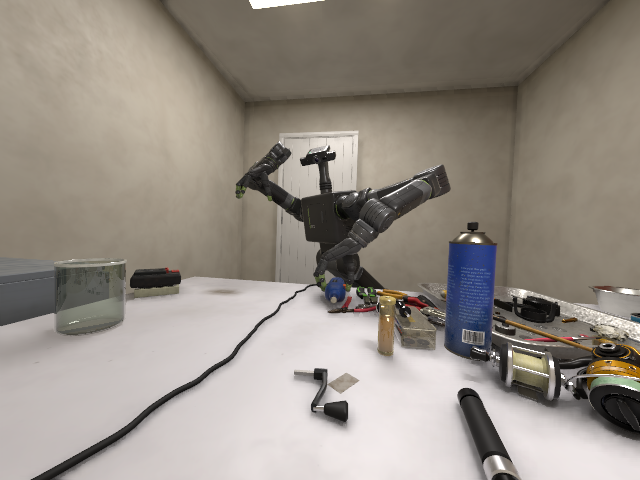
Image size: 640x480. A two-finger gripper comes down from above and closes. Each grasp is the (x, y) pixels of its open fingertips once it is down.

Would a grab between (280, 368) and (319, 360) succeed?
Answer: No

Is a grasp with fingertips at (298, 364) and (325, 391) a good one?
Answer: No

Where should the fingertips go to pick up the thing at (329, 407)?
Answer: [[295, 401], [341, 388]]

